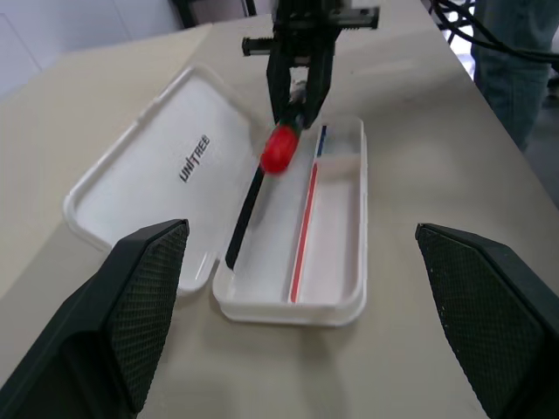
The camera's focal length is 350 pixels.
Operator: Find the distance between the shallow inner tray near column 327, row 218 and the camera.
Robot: 24.7 centimetres
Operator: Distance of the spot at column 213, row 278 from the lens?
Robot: 21.8 centimetres
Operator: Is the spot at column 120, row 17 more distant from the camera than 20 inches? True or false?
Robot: true
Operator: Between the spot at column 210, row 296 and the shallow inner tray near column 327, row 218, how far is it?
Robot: 9.7 centimetres
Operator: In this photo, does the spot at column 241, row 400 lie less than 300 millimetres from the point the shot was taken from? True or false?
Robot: true
